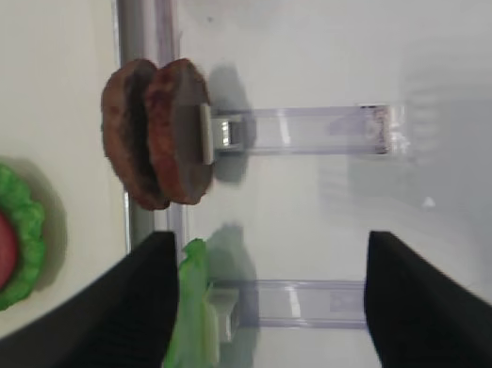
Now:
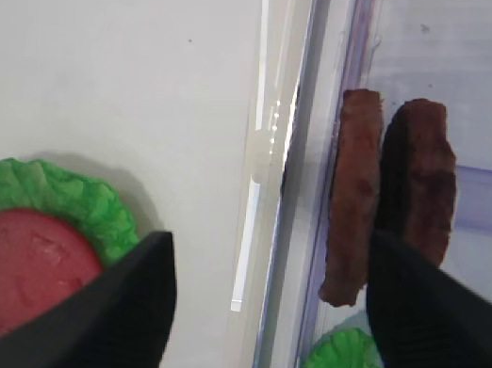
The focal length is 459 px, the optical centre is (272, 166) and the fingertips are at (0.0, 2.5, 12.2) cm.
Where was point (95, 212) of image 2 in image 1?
[0, 187]
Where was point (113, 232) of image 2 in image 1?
[14, 200]
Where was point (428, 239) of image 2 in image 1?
[157, 135]
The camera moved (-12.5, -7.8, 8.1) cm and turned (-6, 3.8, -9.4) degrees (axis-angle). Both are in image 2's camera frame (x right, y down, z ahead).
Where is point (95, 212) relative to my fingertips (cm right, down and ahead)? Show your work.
Same point in image 1: (0, 187)
Lens distortion: small
Without the rotation = (0, 187) rotated by (6, -3.8, 9.4) degrees = (-40, 89)
Disparity in x = -40 − 95 = -135 px
Pixels from centre = -40 − 272 = -312 px
Depth = (focal length × move right − pixels from centre × move ahead) / disparity = (459 × (-12.5) − (-312) × 8.1) / (-135) = (-5737.5 − (-2527.2)) / (-135) = -3210.3 / (-135) = 23.8 cm
Right of the camera = (x − centre x) × depth / focal length = (95 − 272) × 23.8 / 459 = -9.2 cm
Down from the camera = (y − centre y) × depth / focal length = (212 − 166) × 23.8 / 459 = 2.4 cm
From the fingertips = (right, down, depth) − fingertips = (-9.2, 2.4, 23.8) − (0.0, 2.5, 12.2) = (-9.2, -0.1, 11.6) cm
Would the fingertips close on that exact spot? no
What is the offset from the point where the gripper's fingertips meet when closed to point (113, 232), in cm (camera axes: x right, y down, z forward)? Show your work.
Same point in image 1: (14, 200)
Lens distortion: small
Without the rotation = (14, 200) rotated by (6, -3.8, 9.4) degrees = (-27, 105)
Disparity in x = -27 − 113 = -140 px
Pixels from centre = -27 − 272 = -299 px
Depth = (focal length × move right − pixels from centre × move ahead) / disparity = (459 × (-12.5) − (-299) × 8.1) / (-140) = (-5737.5 − (-2421.9)) / (-140) = -3315.6 / (-140) = 23.7 cm
Right of the camera = (x − centre x) × depth / focal length = (113 − 272) × 23.7 / 459 = -8.2 cm
Down from the camera = (y − centre y) × depth / focal length = (232 − 166) × 23.7 / 459 = 3.4 cm
From the fingertips = (right, down, depth) − fingertips = (-8.2, 3.4, 23.7) − (0.0, 2.5, 12.2) = (-8.2, 0.9, 11.5) cm
Would the fingertips close on that exact spot? no
